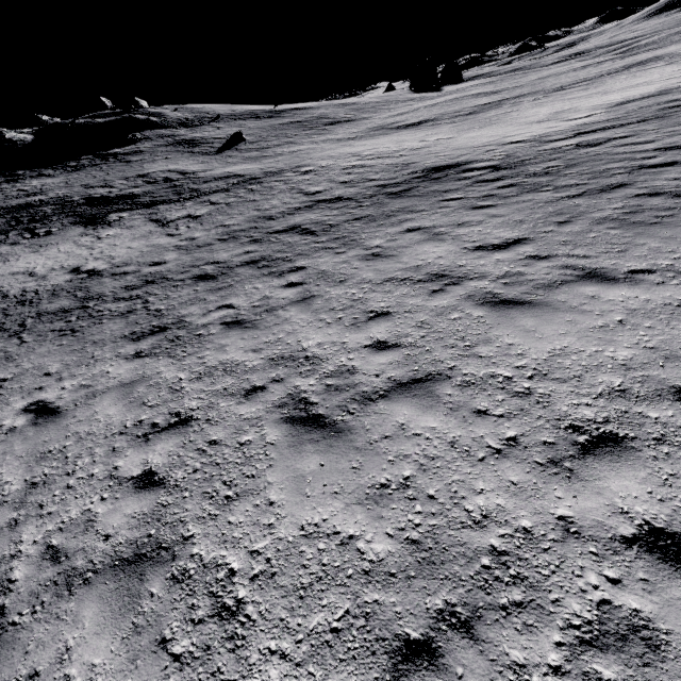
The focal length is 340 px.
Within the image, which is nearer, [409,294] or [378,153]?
[409,294]

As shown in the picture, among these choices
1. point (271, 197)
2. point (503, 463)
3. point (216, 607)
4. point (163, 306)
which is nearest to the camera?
point (216, 607)

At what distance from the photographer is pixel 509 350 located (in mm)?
5176

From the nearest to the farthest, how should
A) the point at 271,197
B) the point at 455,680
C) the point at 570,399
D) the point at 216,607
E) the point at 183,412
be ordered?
the point at 455,680 < the point at 216,607 < the point at 570,399 < the point at 183,412 < the point at 271,197

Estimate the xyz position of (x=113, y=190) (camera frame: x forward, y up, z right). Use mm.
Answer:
(27969, 12280, -18660)

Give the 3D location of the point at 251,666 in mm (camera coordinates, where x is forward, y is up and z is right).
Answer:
(2854, -2733, -745)

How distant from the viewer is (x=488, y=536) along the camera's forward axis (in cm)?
321

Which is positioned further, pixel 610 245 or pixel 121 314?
pixel 121 314

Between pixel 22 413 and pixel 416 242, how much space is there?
1006 cm

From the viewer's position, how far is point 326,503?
12.7 ft

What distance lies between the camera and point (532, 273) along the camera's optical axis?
6.80m

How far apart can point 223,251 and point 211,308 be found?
4738 mm

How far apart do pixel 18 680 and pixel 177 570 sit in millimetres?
1509

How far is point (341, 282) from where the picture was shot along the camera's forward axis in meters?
8.59

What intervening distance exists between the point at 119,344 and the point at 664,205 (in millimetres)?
13509

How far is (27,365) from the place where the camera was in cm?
888

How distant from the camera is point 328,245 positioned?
11.1 m

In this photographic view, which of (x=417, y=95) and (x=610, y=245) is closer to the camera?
(x=610, y=245)

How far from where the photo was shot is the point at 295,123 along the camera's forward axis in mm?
47031

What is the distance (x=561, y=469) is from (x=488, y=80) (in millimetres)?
84079

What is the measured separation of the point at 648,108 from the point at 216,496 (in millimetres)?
24113

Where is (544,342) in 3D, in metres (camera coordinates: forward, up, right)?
(5.14, -0.02, 3.08)

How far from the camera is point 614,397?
4.10 meters
